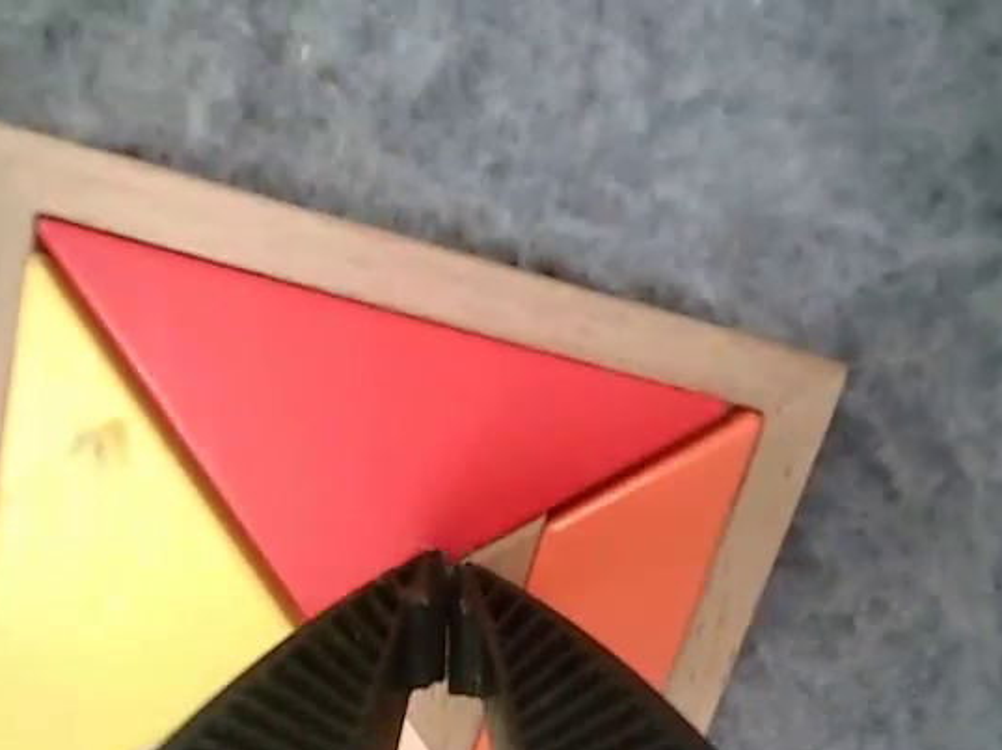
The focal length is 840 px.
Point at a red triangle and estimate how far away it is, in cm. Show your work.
Position in the image: (365, 436)
Edges: (304, 610), (384, 311)
Span in the image = √((384 − 304)² + (610 − 311)²) = 310 px
Physical span ≈ 4.6 cm
Depth = focal length × physical span / span in the image = 840 × 4.6 / 310 = 12.5 cm
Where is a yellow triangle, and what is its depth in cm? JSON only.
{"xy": [125, 609], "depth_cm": 12.4}
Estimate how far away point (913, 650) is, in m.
0.142
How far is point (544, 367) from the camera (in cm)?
11.8
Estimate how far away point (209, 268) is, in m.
0.114
